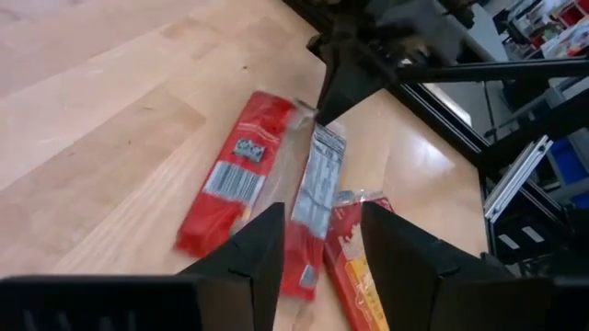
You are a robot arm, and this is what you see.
(1) Robot, how far forward along the gripper's pointing direction is the popcorn bag at pixel (346,266) from your fingertips?
1) 19.6 centimetres
2) 10.2 centimetres
3) 37.8 centimetres
4) 73.0 centimetres
Solution: 2
(2) Gripper-to-popcorn bag at pixel (346,266) alignment offset, please.
1) right 2.9 centimetres; up 10.0 centimetres
2) left 2.9 centimetres; up 10.0 centimetres
3) right 2.9 centimetres; down 10.0 centimetres
4) left 2.9 centimetres; down 10.0 centimetres
Solution: 3
